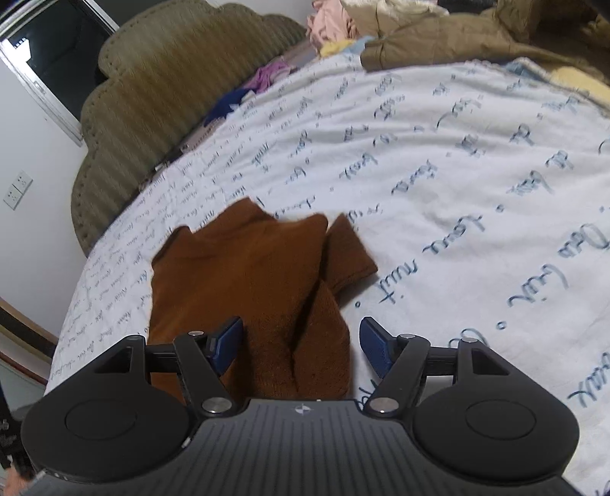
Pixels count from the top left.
Tell me the distance from the viewpoint to the olive padded headboard @ (152, 99). Report lengths in mm. Leave out the unit. -> 1116
From the camera's point of view, how much farther is the point at (389, 176) than the point at (242, 294) (mm)? Leave out the unit. -> 48
So how far is the sweater @ (248, 275) from the olive padded headboard @ (152, 99) (mm)? Leave out the unit. -> 1414
Work out which of the point at (475, 418) and the sweater @ (248, 275) is closer to the camera. -> point at (475, 418)
How far away does the point at (143, 119) sit from the point where this was shot (mm)? Leave out the unit. -> 1111
How far does the camera sit from the point at (296, 389) (mm)? Leave out the unit. -> 137
The point at (143, 119) is how far from the point at (242, 294) (mm)? Leave out the unit. -> 1374
Tell me whether the point at (206, 342) is closer to the camera than the point at (258, 271). Answer yes or no. -> yes
